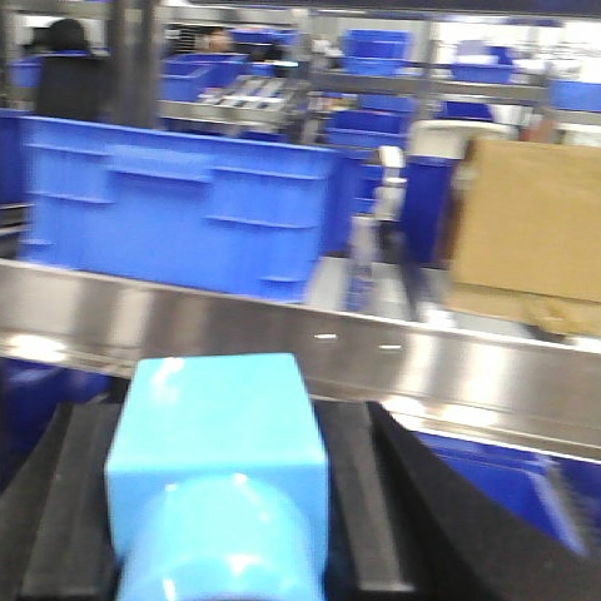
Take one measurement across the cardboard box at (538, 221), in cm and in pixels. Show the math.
Real size ≈ 18.0 cm
Edges: (531, 323), (545, 144)
Apparent size = √((545 − 531)² + (323 − 144)²) = 180 px
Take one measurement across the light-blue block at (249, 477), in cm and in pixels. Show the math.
Real size ≈ 3.1 cm
Edges: (107, 477), (328, 477)
Apparent size = 328 − 107 = 221 px
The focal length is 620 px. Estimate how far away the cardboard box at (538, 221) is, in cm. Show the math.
Distance from the camera = focal length × real size ÷ apparent size = 620 × 18.0 ÷ 180 = 62.0 cm
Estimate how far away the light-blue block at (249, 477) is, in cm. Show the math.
Distance from the camera = focal length × real size ÷ apparent size = 620 × 3.1 ÷ 221 = 8.7 cm
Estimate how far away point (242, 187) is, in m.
0.622
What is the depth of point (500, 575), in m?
0.067
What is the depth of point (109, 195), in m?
0.649
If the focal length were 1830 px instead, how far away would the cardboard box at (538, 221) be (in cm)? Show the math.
Distance from the camera = focal length × real size ÷ apparent size = 1830 × 18.0 ÷ 180 = 183.0 cm
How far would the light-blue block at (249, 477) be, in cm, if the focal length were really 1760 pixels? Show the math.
Distance from the camera = focal length × real size ÷ apparent size = 1760 × 3.1 ÷ 221 = 24.7 cm
